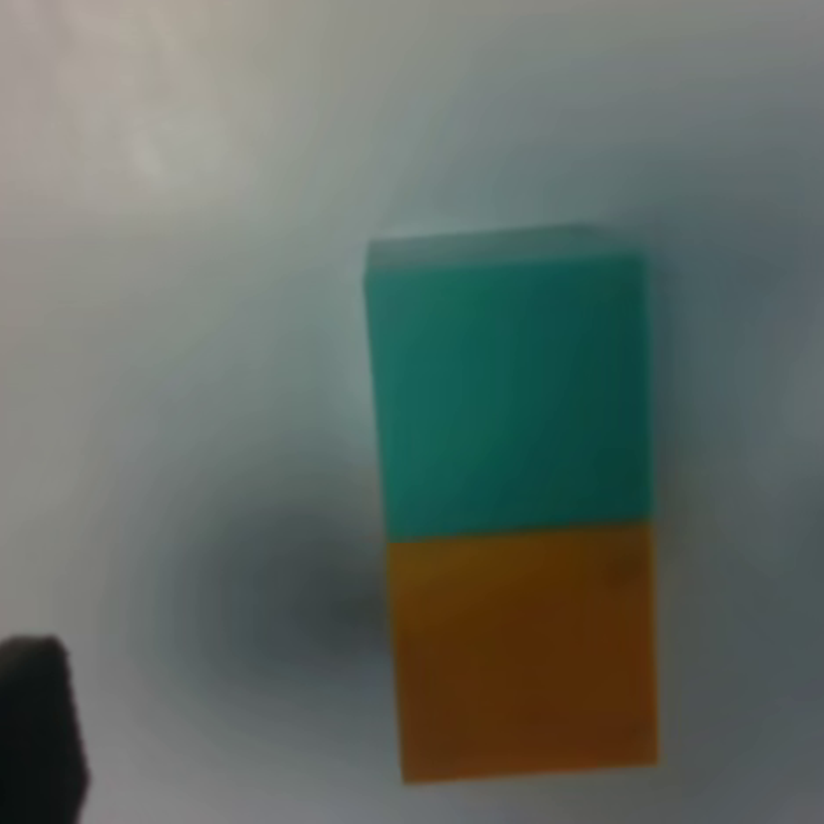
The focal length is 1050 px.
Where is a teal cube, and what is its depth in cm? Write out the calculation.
Position in the image: (510, 336)
Edge pixels: (375, 392), (645, 371)
Size in pixels = sqrt((645 - 375)^2 + (392 - 371)^2) = 271 px
True size: about 4.0 cm
Distance = focal length * true size / size in pixels = 1050 * 4.0 / 271 = 15.5 cm
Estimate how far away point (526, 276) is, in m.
0.152
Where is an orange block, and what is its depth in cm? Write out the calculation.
Position in the image: (524, 643)
Edge pixels: (396, 662), (653, 643)
Size in pixels = sqrt((653 - 396)^2 + (662 - 643)^2) = 258 px
True size: about 4.1 cm
Distance = focal length * true size / size in pixels = 1050 * 4.1 / 258 = 16.7 cm
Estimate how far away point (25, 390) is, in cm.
18.4
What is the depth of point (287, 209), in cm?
18.3
